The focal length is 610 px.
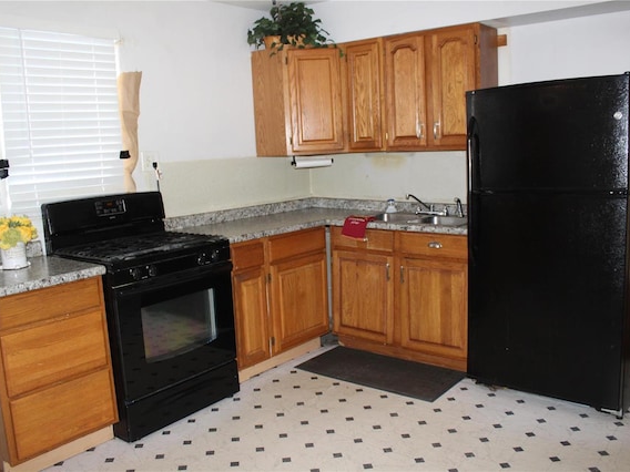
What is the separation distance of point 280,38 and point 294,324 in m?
1.99

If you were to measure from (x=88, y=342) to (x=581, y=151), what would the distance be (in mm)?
2571

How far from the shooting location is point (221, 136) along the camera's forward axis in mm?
4332

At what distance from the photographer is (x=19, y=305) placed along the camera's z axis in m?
2.67

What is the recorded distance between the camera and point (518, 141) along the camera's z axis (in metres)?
3.17

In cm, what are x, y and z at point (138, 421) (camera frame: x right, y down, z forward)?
(-90, 94, 310)

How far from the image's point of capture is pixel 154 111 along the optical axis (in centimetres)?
388

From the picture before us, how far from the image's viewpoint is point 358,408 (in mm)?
3368

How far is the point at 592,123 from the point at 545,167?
0.31 metres

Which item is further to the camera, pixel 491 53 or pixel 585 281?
pixel 491 53

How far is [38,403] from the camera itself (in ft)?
9.10

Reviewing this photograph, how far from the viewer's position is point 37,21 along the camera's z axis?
329cm

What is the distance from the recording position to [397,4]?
13.3 feet

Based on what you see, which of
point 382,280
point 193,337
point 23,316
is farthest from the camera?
point 382,280

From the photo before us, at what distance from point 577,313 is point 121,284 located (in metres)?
2.30

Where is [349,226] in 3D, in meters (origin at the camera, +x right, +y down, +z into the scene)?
(0.23, -0.06, 4.05)

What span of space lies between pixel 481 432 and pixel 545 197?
1232 millimetres

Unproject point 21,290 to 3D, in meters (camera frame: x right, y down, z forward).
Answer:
(-1.27, 0.24, 2.64)

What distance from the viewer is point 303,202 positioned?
494cm

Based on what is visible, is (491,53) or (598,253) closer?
(598,253)

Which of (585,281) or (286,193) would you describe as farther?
(286,193)

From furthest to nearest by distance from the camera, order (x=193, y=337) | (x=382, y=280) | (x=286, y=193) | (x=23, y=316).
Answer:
(x=286, y=193)
(x=382, y=280)
(x=193, y=337)
(x=23, y=316)

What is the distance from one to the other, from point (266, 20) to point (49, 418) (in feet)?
9.54
